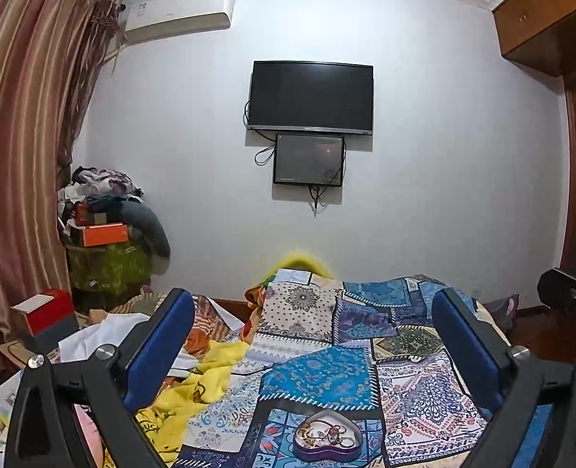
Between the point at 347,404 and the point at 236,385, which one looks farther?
the point at 236,385

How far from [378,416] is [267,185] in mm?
1476

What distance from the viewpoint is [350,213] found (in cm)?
171.1

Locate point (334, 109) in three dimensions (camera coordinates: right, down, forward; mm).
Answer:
(264, -721, 1550)

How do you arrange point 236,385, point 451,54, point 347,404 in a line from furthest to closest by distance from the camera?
point 451,54 > point 236,385 > point 347,404

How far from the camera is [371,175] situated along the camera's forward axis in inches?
65.31

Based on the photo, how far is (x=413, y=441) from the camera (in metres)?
0.31

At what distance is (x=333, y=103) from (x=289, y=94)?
0.27 meters

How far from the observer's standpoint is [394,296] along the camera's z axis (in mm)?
1037

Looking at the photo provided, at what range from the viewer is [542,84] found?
54.93 inches

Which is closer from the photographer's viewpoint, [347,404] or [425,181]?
[347,404]

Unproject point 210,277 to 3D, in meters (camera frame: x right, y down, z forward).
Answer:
(-0.514, 0.290, 1.859)

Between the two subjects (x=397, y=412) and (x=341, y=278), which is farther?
(x=341, y=278)

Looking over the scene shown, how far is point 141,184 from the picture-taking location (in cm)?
179.7

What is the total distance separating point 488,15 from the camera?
1345 mm

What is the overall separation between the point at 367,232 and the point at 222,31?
1.68 meters

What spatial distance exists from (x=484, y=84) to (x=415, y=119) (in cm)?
67.4

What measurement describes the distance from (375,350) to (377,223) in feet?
3.76

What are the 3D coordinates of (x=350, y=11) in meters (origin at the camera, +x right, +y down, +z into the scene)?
(0.393, -1.500, 1.482)

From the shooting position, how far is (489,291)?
1.72m

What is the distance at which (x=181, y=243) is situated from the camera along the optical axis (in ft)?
6.02

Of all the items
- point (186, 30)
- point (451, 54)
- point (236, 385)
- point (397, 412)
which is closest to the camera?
point (397, 412)

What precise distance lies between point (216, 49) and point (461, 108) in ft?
5.60
